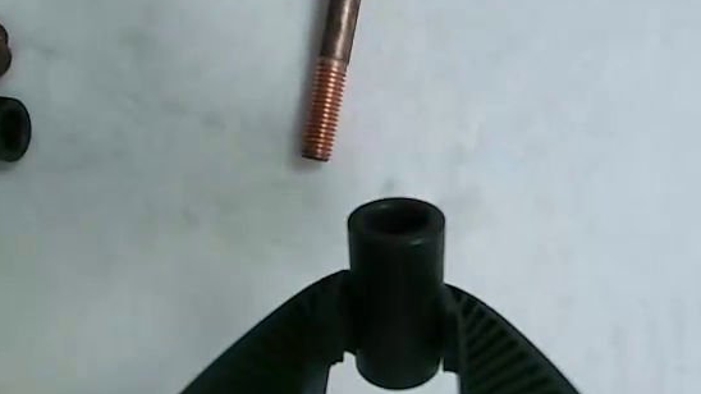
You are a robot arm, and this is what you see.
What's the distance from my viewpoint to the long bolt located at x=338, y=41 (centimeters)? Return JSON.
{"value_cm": 17.1}
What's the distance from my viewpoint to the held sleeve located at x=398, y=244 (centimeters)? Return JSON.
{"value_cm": 11.5}
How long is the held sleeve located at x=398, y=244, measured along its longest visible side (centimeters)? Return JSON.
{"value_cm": 4.3}
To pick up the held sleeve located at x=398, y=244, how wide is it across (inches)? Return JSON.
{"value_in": 0.8}
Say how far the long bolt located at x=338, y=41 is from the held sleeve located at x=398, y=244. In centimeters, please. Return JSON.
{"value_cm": 8.3}
